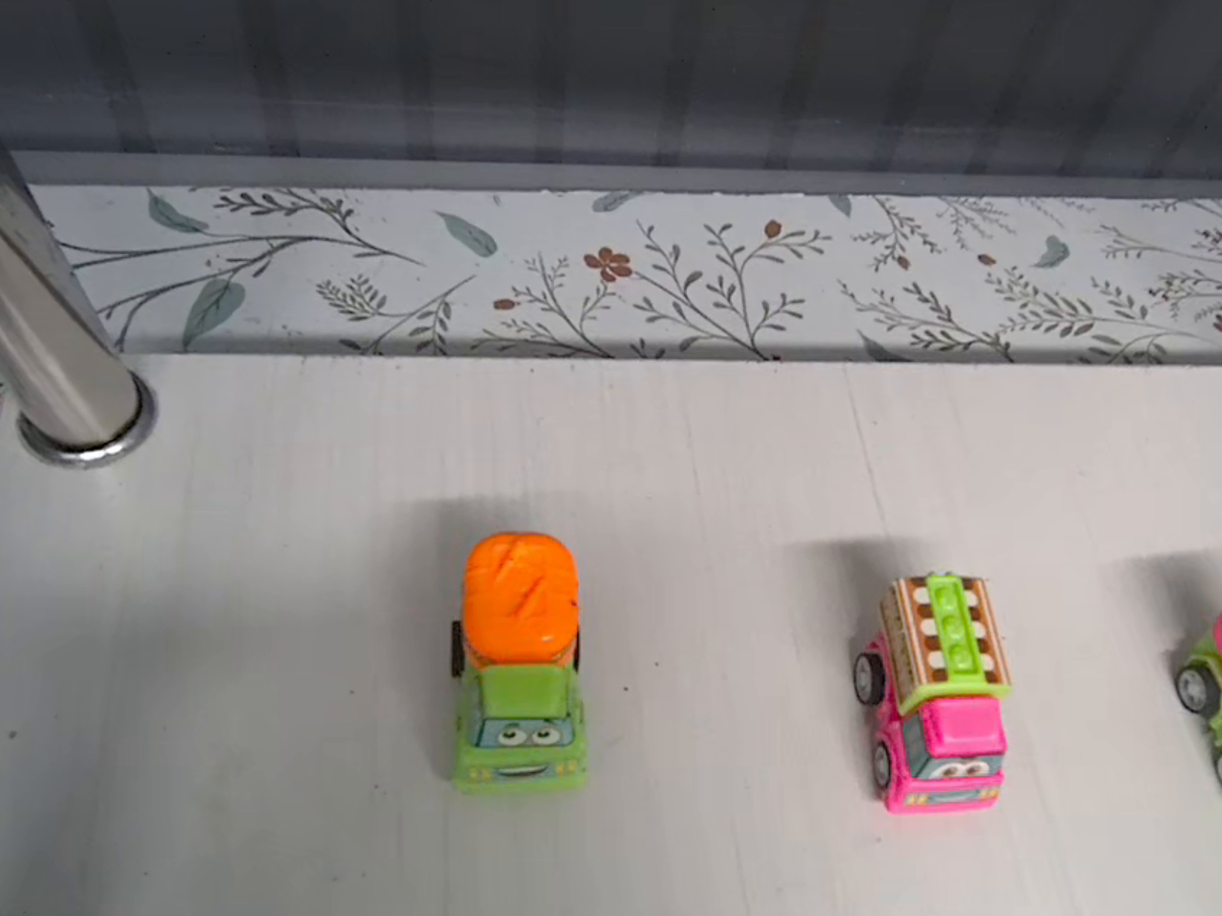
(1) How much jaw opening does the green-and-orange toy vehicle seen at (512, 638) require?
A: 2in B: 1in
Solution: B
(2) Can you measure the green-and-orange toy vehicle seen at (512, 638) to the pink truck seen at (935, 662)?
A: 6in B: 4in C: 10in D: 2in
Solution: B
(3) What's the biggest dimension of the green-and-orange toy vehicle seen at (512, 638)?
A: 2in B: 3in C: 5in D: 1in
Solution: A
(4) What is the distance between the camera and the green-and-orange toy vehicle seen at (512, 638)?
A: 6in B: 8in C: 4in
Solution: B
